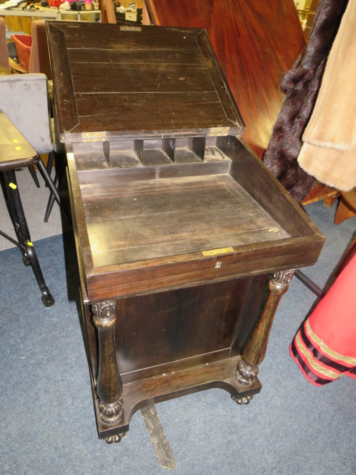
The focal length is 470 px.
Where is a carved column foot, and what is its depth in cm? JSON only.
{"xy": [107, 365], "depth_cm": 126.4}
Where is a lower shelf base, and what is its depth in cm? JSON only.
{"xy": [176, 390], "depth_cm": 148.2}
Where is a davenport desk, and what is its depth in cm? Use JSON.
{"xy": [169, 218], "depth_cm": 131.6}
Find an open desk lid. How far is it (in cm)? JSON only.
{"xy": [137, 82], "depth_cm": 141.3}
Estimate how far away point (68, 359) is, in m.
1.686
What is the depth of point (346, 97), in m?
1.245
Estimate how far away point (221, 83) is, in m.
1.495
